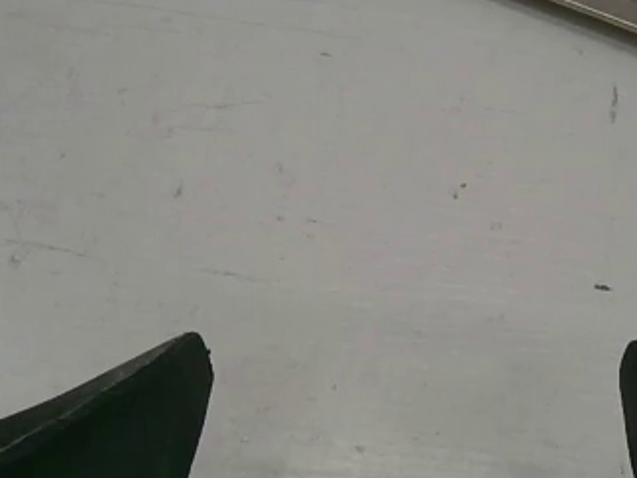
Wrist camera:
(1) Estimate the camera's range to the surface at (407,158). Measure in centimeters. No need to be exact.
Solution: Approx. 24 cm.
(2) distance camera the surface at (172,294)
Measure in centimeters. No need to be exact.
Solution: Approx. 22 cm.
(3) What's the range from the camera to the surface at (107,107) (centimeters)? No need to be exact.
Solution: Approx. 26 cm.
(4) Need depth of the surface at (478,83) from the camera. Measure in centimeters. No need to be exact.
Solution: Approx. 25 cm.
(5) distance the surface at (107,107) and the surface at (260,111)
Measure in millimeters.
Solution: Approx. 48 mm.
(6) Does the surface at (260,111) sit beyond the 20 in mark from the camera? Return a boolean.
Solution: False
